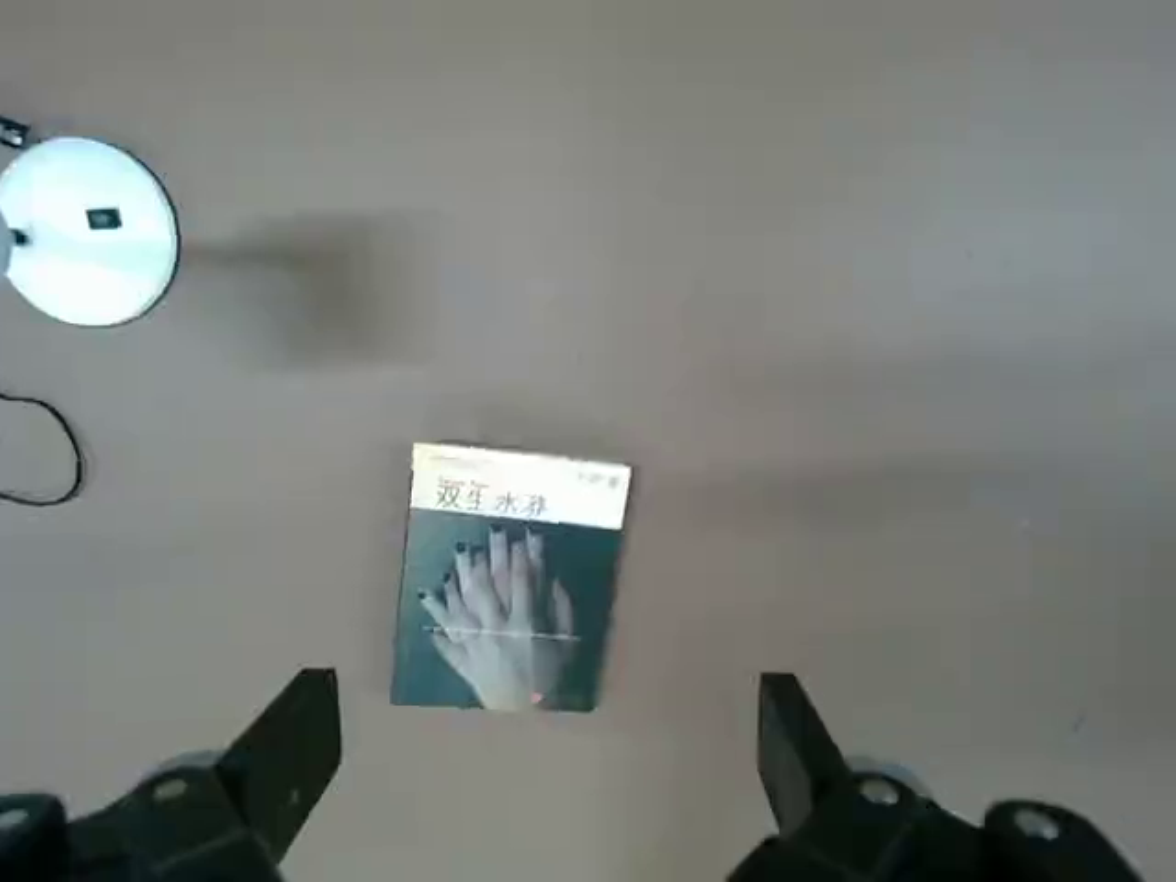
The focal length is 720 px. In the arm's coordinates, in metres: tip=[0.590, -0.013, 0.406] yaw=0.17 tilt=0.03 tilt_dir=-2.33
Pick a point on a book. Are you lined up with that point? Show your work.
Book: at (511, 533)
Where the gripper would land: (600, 441)
Error right in the image: about -0.068 m
Error up in the image: about -0.070 m
Image right, in the arm's axes = (cos(yaw), sin(yaw)) = (cos(0.17), sin(0.17)) = (0.986, 0.169)
Image up, in the arm's axes = (-sin(yaw), cos(yaw)) = (-0.169, 0.986)
Move = error right * image right + error up * image up = -0.068 * (0.986, 0.169) + (-0.070) * (-0.169, 0.986) = (-0.055, -0.081) m
Target = tip + move = (0.590, -0.013) + (-0.055, -0.081) = (0.535, -0.094) m
Distance to move = sqrt((-0.055)^2 + (-0.081)^2) = 0.098 m
Lined up (within 0.02 m)? 0.098 >= 0.02, so no
